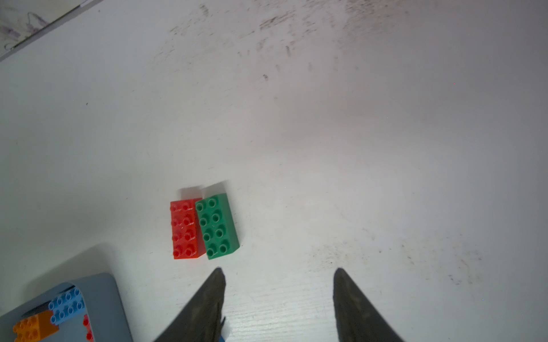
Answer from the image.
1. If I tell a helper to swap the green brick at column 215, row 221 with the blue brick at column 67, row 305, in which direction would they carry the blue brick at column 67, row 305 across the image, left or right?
right
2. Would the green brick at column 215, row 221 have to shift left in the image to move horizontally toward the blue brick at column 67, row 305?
yes
